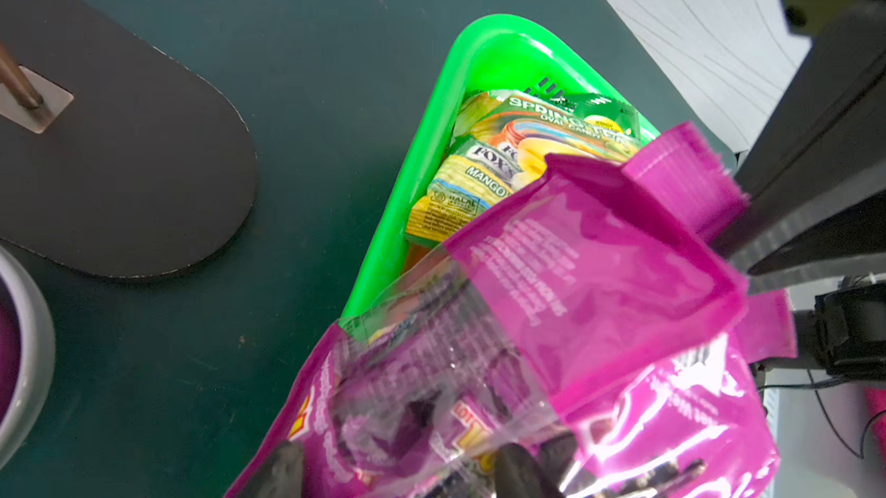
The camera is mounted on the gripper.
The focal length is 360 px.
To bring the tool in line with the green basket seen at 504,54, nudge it right.
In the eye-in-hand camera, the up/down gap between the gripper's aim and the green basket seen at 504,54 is 3.8 in up.
